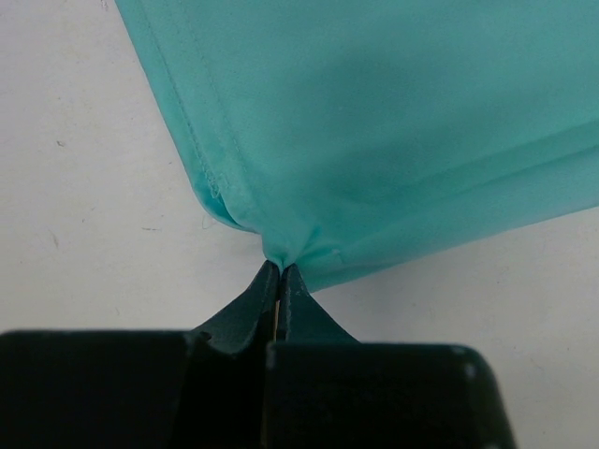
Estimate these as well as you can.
Need depth of the shirt located at column 393, row 123 from the camera. [centimetres] 15.9 cm
is the point at column 529, row 108 nearer to camera compared to the point at column 518, row 315 yep
How far does the camera sit from the point at column 588, row 358 (centimetres)? 19.5 cm
Which one's nearer, the point at column 296, row 110 or the point at column 481, row 311? the point at column 296, row 110
